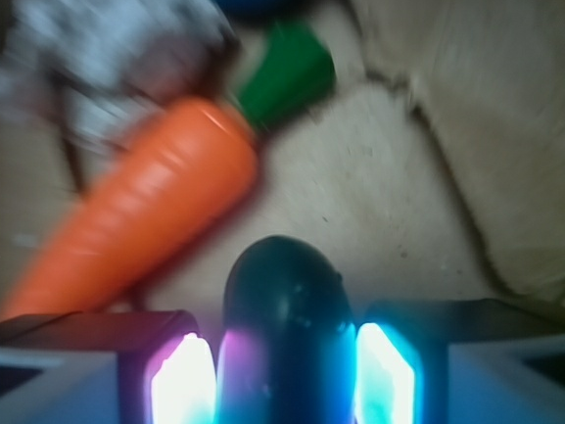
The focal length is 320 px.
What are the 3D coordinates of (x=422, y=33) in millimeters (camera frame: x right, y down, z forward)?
(42, -54, 96)

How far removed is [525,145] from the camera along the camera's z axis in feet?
0.309

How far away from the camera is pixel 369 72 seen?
0.097m

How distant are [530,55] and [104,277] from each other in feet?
0.462

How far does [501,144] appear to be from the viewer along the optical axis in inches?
3.70

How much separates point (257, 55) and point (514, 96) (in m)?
0.080

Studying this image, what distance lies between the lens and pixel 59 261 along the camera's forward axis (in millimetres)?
77

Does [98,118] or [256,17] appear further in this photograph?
[256,17]

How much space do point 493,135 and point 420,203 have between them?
0.029m

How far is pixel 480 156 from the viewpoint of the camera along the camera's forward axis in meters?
0.093

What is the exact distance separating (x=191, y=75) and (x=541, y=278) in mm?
115

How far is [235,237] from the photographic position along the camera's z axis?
10.1 centimetres

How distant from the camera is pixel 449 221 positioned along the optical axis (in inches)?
3.91

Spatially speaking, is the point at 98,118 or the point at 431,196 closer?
the point at 98,118

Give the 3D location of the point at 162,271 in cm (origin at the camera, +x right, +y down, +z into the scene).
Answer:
(-3.8, 1.9, 10.1)

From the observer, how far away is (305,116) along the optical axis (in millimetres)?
101

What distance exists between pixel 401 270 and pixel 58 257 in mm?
96

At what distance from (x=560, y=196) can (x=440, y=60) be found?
0.054 m

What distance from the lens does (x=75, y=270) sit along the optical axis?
7.6 cm

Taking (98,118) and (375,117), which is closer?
(98,118)

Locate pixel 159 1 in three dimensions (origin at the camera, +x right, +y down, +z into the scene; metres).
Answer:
(-0.027, -0.047, 0.068)
